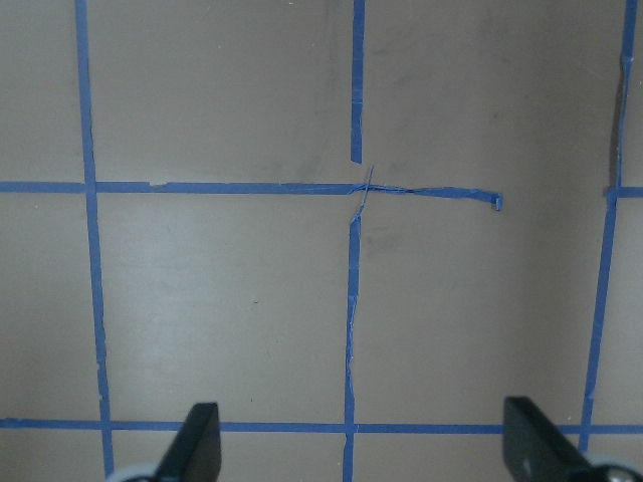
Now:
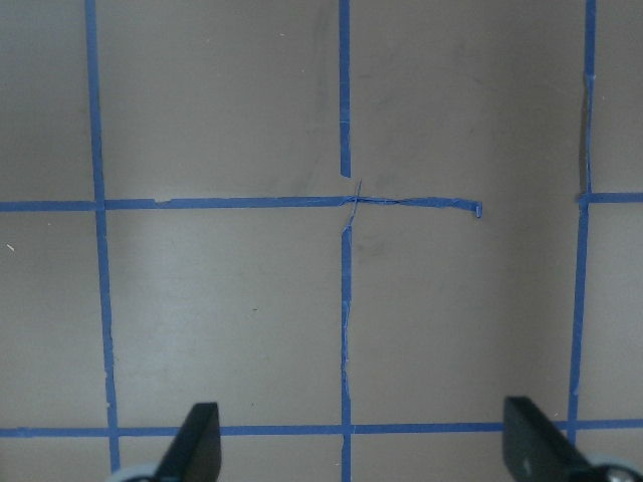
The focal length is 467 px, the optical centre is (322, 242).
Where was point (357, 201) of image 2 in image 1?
[367, 189]
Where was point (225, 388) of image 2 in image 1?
[223, 382]
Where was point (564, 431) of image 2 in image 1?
[576, 435]
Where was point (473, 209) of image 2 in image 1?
[493, 201]
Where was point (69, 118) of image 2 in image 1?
[57, 92]
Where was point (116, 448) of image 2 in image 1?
[108, 441]
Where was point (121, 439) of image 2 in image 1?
[113, 432]
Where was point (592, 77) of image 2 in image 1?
[629, 60]
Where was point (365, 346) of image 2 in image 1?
[371, 344]
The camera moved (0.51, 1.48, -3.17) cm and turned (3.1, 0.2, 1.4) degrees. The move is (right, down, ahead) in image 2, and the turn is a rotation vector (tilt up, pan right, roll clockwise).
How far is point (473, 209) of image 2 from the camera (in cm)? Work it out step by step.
Match in image 1: (493, 201)
Lens distortion: small
Corrected for the turn = (493, 201) rotated by (-3.1, -0.2, -1.4) degrees = (490, 222)
Shift in x = 490 - 473 = 17 px
Pixels from centre = 490 - 322 = 168 px
Depth = (focal length * move right - pixels from centre * move ahead) / shift = (467 * 0.51 - 168 * (-3.17)) / 17 = (238.17 - (-532.56)) / 17 = 770.73 / 17 = 45.3 cm
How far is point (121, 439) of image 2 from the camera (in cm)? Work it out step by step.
Match in image 1: (113, 432)
Lens distortion: small
Corrected for the turn = (113, 432) rotated by (-3.1, -0.2, -1.4) degrees = (111, 468)
Shift in y = 468 - 439 = 29 px
Pixels from centre = 468 - 242 = 226 px
Depth = (focal length * move down - pixels from centre * move ahead) / shift = (467 * 1.48 - 226 * (-3.17)) / 29 = (691.16 - (-716.42)) / 29 = 1407.58 / 29 = 48.5 cm
